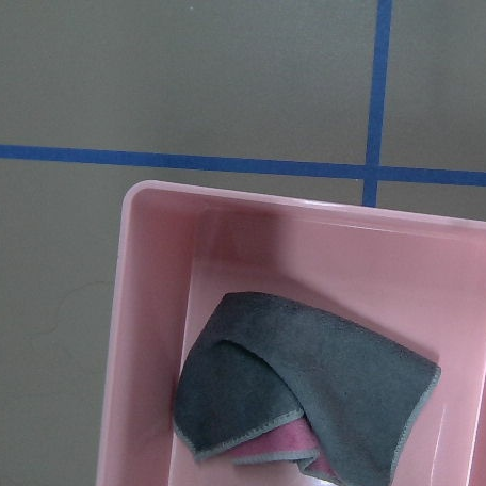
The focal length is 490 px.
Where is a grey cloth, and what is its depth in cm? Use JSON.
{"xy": [272, 359], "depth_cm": 32.6}
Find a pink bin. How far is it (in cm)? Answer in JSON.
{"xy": [485, 297], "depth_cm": 35.2}
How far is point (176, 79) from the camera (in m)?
0.36
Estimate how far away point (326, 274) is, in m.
0.36
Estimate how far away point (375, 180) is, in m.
0.35
